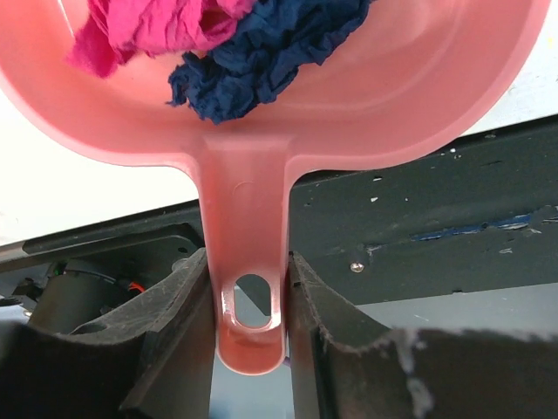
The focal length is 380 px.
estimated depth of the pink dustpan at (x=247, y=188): 0.11 m
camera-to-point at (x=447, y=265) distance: 0.24 m
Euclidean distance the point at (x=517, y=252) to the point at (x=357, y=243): 0.09 m
